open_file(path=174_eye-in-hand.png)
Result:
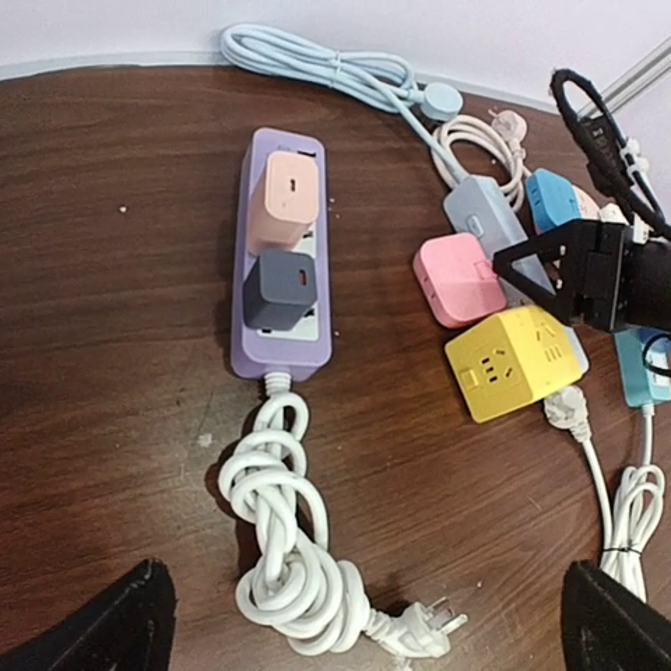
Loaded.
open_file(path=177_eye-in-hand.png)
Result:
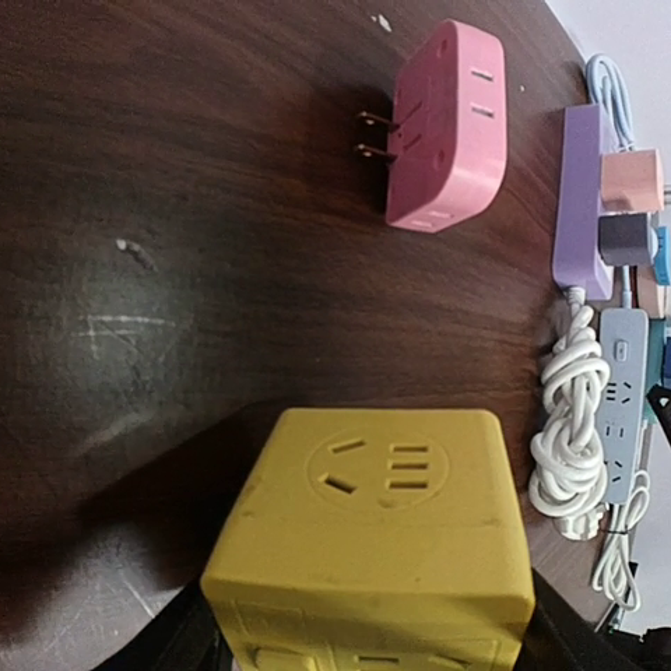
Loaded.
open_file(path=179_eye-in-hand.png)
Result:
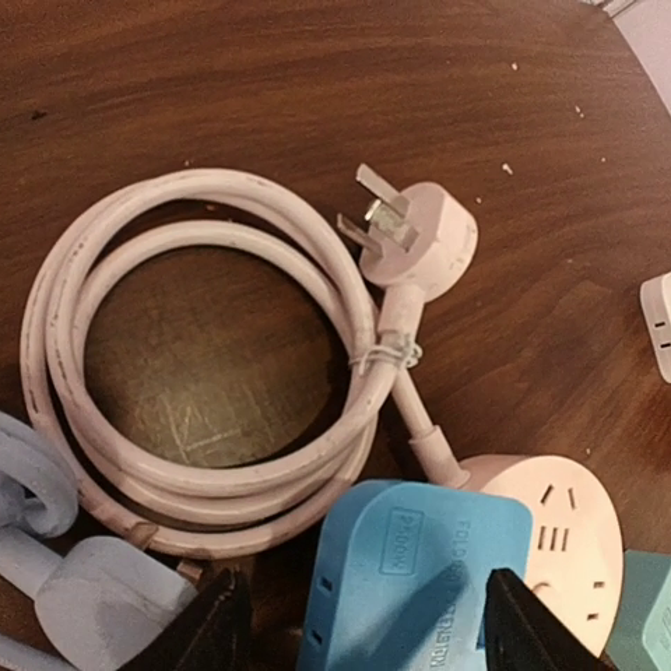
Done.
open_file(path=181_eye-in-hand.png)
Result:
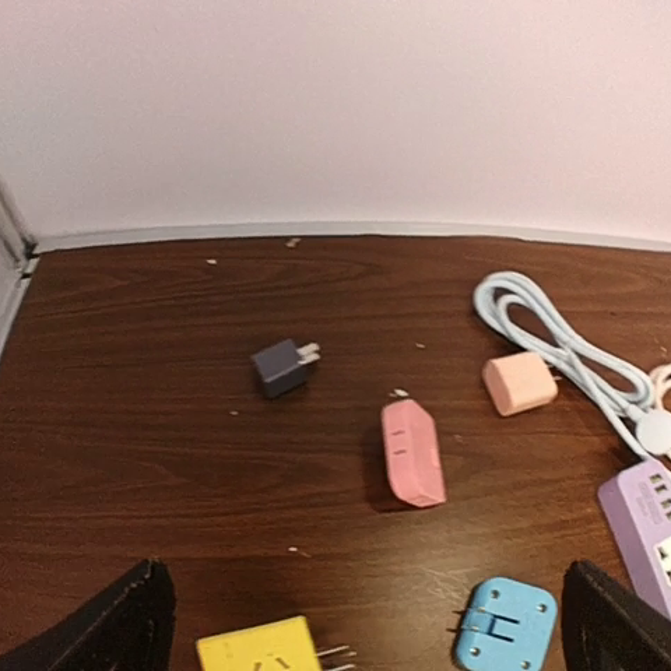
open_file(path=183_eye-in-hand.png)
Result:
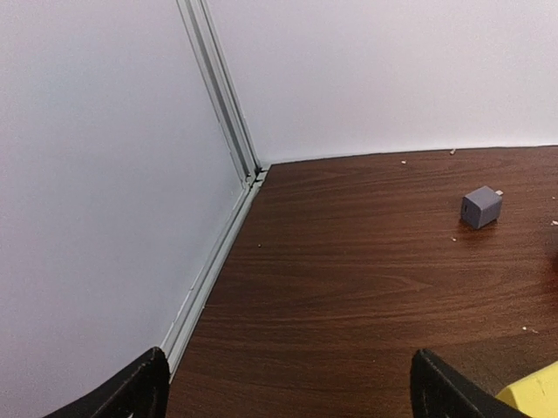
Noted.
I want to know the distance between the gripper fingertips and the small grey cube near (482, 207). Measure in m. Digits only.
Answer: 0.238
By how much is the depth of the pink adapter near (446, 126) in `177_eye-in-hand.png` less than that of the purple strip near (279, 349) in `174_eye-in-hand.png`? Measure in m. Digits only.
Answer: 0.117
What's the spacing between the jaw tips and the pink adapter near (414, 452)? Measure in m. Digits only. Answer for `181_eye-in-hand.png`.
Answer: 0.189
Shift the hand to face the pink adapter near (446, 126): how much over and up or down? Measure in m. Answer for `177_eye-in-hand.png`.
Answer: 0.022 to the right / 0.094 up
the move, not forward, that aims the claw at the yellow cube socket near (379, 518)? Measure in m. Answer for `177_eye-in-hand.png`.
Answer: 0.002 to the right / 0.025 up
